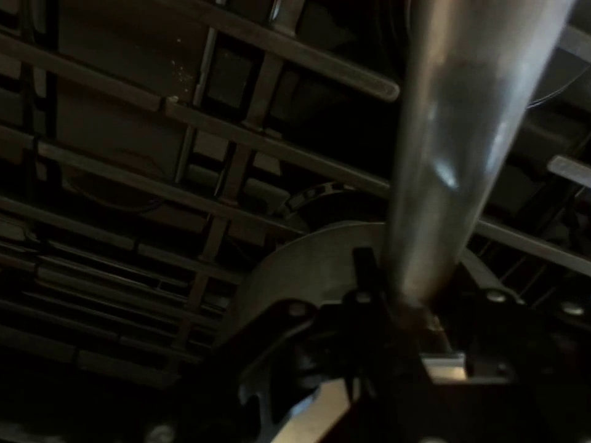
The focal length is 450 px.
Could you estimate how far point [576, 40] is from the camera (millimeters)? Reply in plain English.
Point [576, 40] is at a depth of 190 mm.
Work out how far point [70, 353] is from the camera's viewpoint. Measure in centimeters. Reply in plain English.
Relative to the camera, point [70, 353] sits at a depth of 38.1 cm.
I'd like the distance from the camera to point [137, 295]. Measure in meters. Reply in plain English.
Point [137, 295] has a depth from the camera of 0.326 m.
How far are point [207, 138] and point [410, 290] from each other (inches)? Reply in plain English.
The straight-line distance between point [207, 138] and point [410, 290] is 6.7 in.
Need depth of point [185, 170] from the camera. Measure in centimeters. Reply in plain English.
The distance from the camera to point [185, 170] is 28.6 cm.
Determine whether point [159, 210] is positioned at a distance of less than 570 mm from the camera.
Yes
